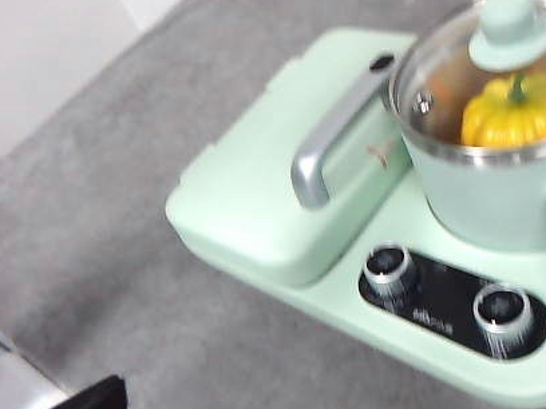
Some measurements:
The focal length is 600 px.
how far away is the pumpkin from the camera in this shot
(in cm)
40.0 centimetres.
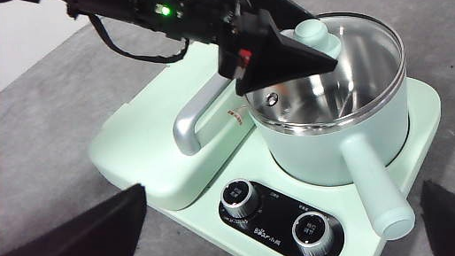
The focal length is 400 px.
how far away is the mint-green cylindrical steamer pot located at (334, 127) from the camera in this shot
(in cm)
32.9 centimetres.
